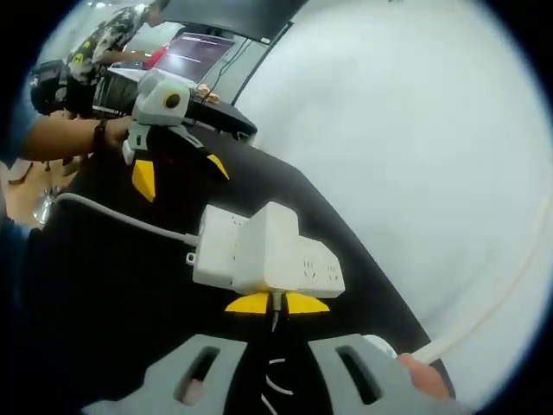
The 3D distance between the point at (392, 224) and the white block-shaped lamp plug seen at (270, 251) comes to 480 millimeters.
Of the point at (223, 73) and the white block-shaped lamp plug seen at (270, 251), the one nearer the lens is the white block-shaped lamp plug seen at (270, 251).
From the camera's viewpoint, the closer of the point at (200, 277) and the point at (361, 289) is the point at (200, 277).
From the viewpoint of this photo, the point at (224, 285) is 155 millimeters away.
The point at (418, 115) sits 410 millimeters from the camera.
